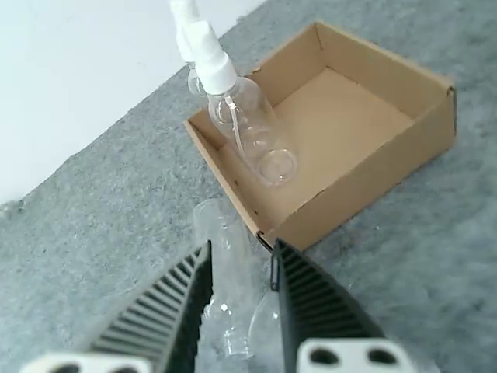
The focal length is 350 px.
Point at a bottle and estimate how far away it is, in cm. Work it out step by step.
Location: (241, 110)
Endpoints: (212, 122), (258, 86)
Size in the image = sqrt((258 - 212)^2 + (122 - 86)^2) = 58 px
True size: about 4.1 cm
Depth = focal length * true size / size in the image = 350 * 4.1 / 58 = 24.7 cm
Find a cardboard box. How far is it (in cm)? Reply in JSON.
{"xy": [365, 114], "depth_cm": 30.0}
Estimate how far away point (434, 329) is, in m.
0.198
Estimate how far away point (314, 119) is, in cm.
32.4
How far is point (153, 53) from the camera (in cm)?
45.9
